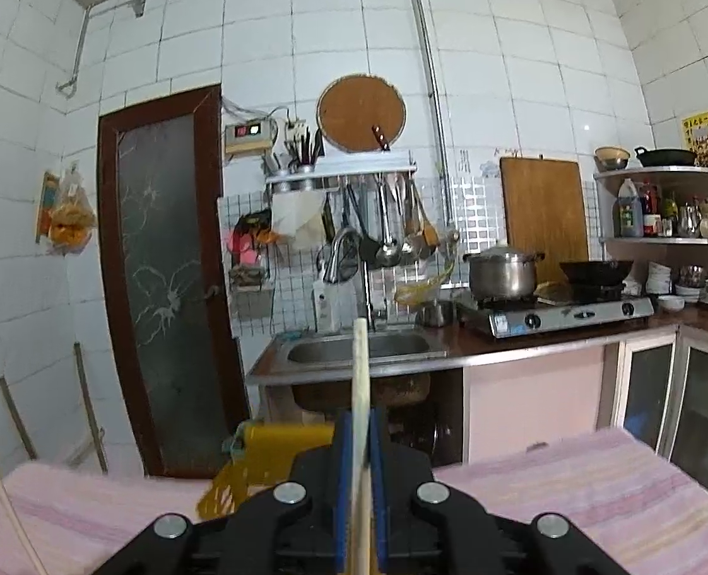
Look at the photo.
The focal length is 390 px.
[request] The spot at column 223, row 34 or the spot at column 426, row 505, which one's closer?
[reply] spot at column 426, row 505
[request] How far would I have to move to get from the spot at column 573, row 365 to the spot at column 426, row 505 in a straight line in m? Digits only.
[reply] 1.29
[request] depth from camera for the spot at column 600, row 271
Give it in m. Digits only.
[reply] 1.21
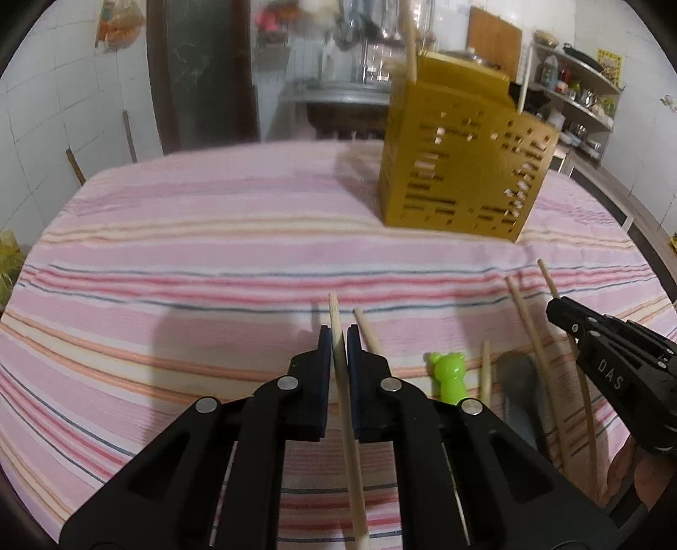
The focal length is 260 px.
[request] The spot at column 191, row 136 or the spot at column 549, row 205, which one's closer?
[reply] spot at column 549, row 205
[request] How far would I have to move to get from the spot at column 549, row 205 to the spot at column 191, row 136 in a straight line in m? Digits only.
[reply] 1.70
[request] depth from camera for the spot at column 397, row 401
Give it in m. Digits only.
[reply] 0.07
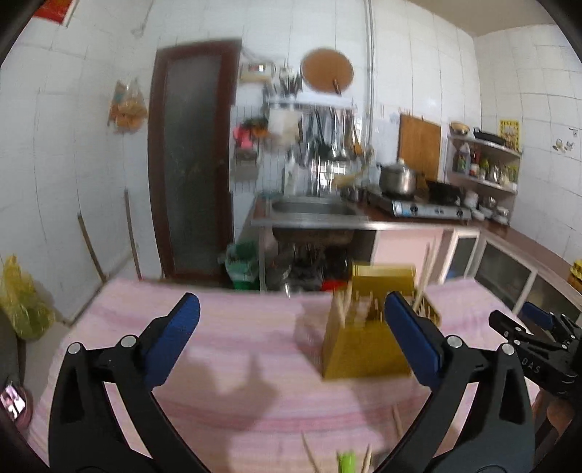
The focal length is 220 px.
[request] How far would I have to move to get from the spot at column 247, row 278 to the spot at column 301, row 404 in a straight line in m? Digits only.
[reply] 1.04
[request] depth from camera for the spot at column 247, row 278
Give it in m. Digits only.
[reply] 1.25
